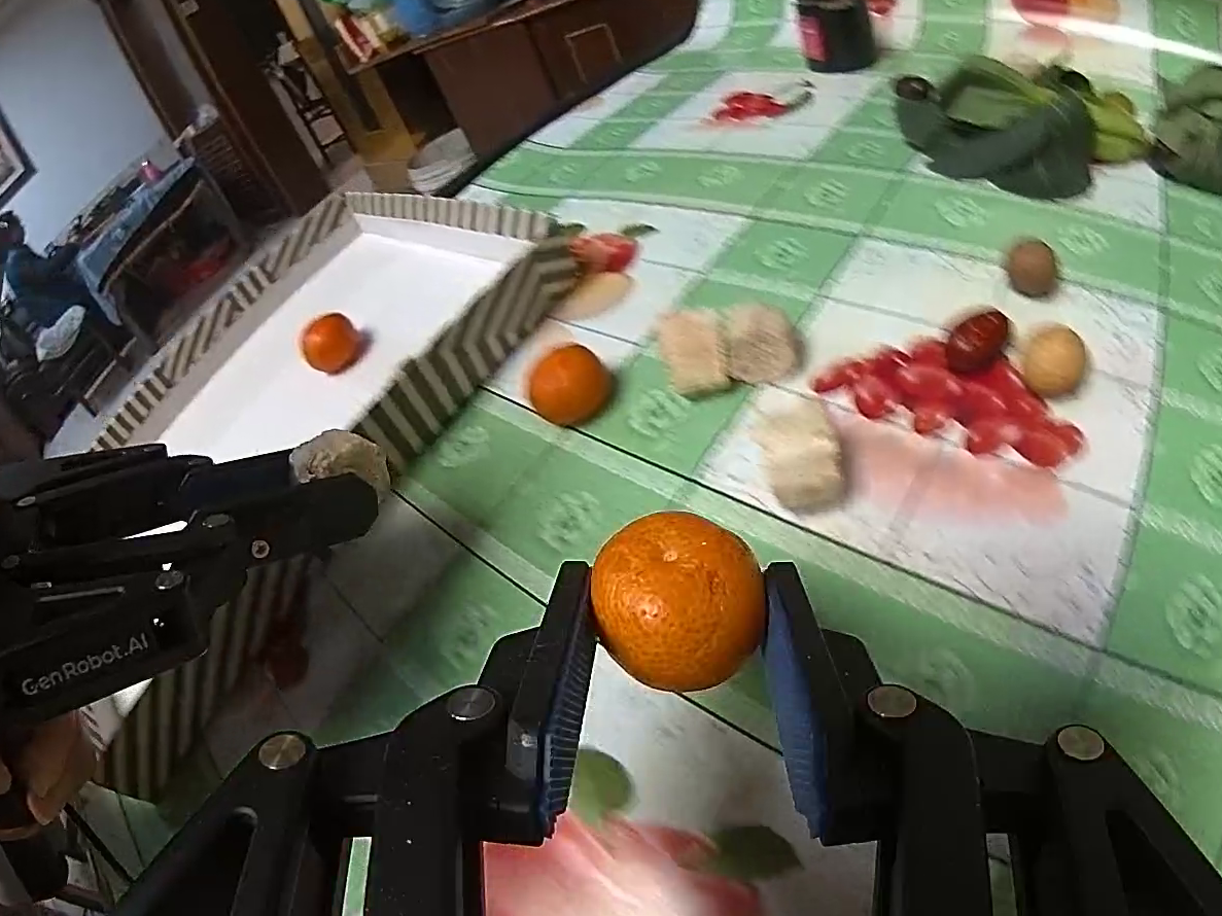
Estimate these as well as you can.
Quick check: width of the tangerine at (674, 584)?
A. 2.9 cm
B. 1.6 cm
A. 2.9 cm
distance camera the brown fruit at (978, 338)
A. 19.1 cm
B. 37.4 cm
A. 19.1 cm
